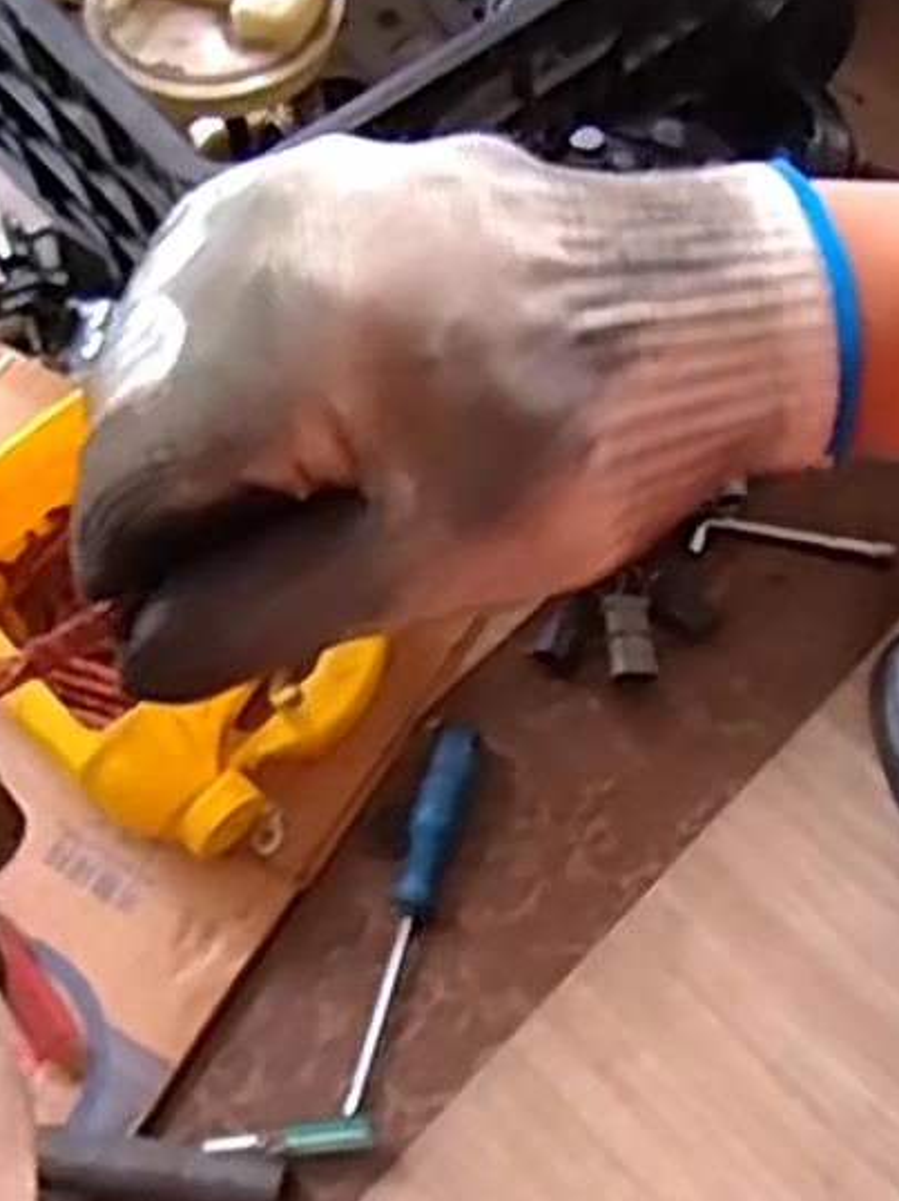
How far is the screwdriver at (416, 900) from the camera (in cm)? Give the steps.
Edge pixels: (467, 727), (338, 1113)
Actual span parallel to the image plane ≈ 20.0 cm
Span in pixels = √((467 − 338)² + (1113 − 727)²) = 407 px
Focal length ≈ 1580 px
Depth = focal length × actual span / span in pixels = 1580 × 20.0 / 407 = 77.6 cm
